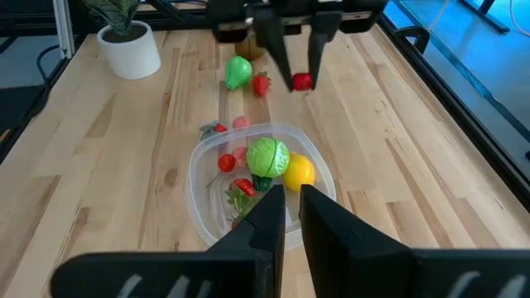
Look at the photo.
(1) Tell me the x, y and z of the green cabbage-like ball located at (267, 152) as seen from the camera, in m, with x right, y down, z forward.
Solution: 0.000, 0.003, 0.330
